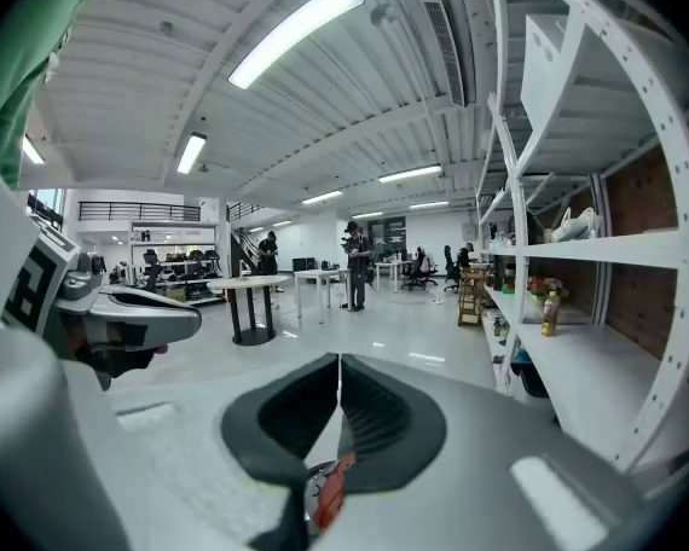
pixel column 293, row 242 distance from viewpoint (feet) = 16.8
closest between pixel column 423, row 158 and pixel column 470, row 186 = pixel column 423, row 158
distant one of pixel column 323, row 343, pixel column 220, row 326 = pixel column 220, row 326
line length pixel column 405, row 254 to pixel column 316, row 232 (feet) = 8.6
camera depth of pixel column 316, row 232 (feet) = 16.3
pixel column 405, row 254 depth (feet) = 16.8
